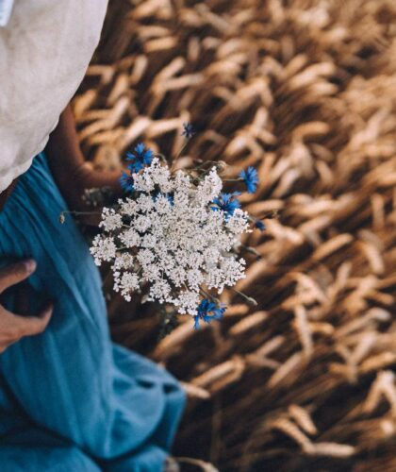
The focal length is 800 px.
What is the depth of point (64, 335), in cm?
122.8
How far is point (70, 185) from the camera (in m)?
1.20
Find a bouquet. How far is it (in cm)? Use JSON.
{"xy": [175, 234], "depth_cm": 93.3}
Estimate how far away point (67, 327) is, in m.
1.22
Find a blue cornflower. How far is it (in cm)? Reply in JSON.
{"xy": [140, 158], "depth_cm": 95.5}
